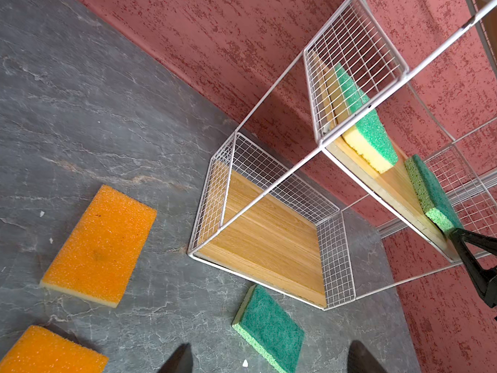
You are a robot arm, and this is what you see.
Q1. If I tell a helper to swap the orange sponge seen at [90, 270] with the dark green sponge seen at [264, 323], in which direction would they carry the orange sponge seen at [90, 270] across the image, right or left?
A1. right

Q2. If image x increased to the left instead, would the x of the dark green sponge seen at [264, 323] minus the x of the orange sponge seen at [90, 270] be negative or positive?
A2. negative

Q3. A time-of-flight sensor at the camera times light round trips. Which gives the longer round trip: the dark green sponge seen at [264, 323] or the orange sponge seen at [90, 270]?
A3. the dark green sponge

Q4. Were both items moved onto the same ray from the camera without changing their distances, which would be the occluder, the dark green sponge seen at [264, 323] or the orange sponge seen at [90, 270]?
A4. the orange sponge

